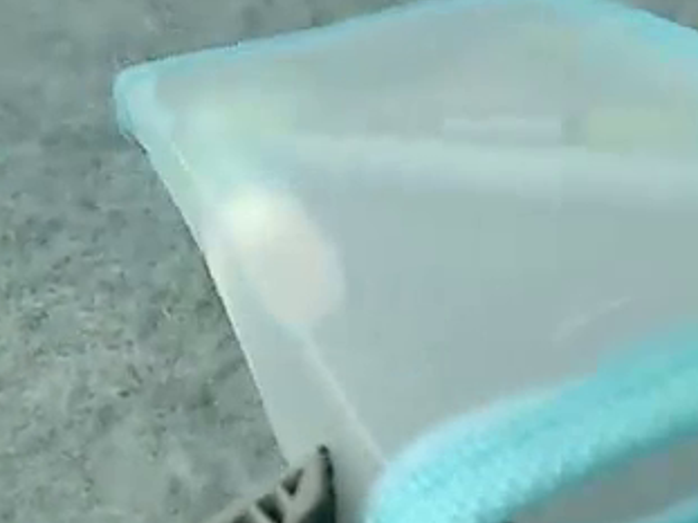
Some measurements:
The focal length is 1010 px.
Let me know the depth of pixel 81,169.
0.309 m
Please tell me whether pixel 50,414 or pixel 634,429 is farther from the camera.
pixel 50,414
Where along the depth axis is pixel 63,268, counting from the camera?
0.281 m
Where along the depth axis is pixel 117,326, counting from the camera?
0.263 m
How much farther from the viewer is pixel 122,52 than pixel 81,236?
0.060 m
